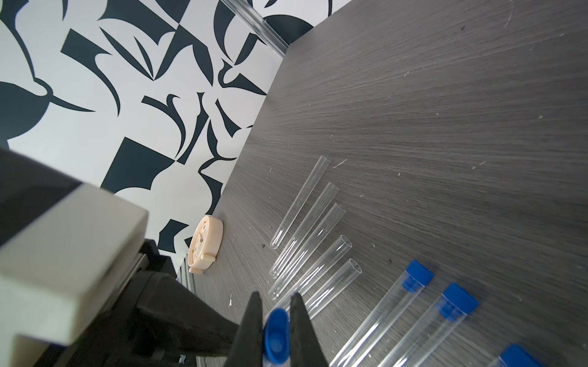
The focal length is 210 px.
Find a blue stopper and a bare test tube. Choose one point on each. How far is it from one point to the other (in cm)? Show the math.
Blue stopper: at (276, 329), depth ≈ 6.9 cm
Bare test tube: at (323, 162), depth ≈ 30.8 cm
Difference in the image plane ≈ 9.9 cm
Depth difference = 30.8 - 6.9 = 23.9 cm
Distance = √(difference in the image plane² + depth difference²) = √(9.9² + 23.9²) = 25.9 cm
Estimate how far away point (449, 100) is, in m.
0.19
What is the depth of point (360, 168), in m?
0.25
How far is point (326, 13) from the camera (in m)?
0.51
